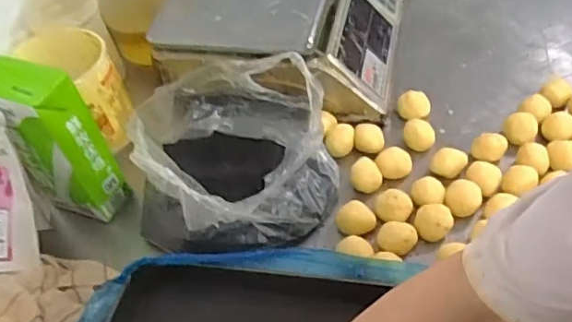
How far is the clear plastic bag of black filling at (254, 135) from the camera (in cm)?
67.9
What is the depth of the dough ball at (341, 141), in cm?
76.7
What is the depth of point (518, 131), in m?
0.743
